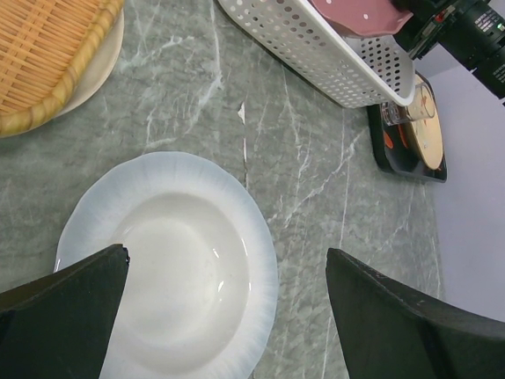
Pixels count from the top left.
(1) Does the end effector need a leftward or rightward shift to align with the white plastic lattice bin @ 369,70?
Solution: right
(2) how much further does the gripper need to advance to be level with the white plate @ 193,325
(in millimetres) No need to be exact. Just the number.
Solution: 21
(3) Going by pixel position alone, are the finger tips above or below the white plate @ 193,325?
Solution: Above.
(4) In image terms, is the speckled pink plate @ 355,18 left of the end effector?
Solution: No.
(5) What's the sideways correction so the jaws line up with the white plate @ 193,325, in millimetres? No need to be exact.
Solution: left 31
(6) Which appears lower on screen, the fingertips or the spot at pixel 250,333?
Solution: The spot at pixel 250,333.
